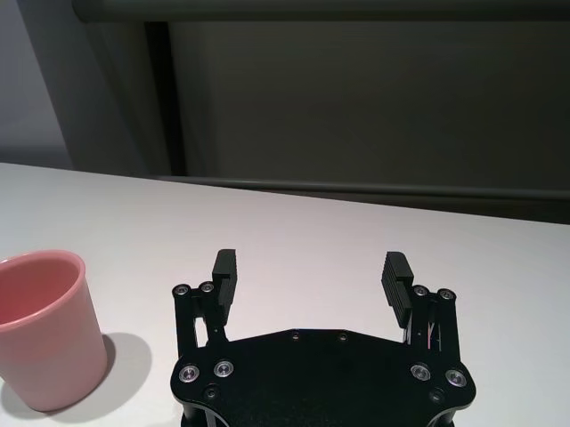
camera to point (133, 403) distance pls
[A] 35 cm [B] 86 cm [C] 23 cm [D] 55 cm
C
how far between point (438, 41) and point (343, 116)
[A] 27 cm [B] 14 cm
A
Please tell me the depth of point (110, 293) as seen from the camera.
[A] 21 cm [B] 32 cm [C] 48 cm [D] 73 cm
B
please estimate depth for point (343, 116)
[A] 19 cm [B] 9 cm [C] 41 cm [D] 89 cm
D
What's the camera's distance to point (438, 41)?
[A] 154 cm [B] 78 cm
B
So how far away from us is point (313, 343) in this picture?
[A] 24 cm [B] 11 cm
B
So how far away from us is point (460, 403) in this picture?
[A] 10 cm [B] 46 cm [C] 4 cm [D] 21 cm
A
